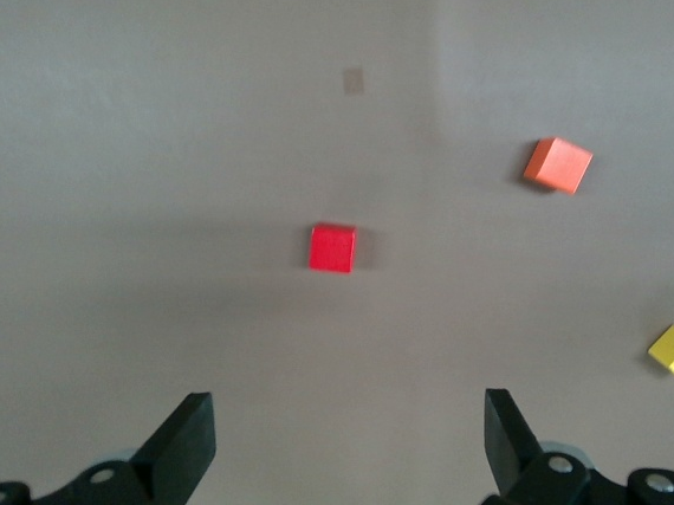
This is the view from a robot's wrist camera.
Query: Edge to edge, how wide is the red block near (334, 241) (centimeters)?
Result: approx. 4.9 centimeters
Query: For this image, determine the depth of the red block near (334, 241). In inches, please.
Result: approx. 20.7 inches
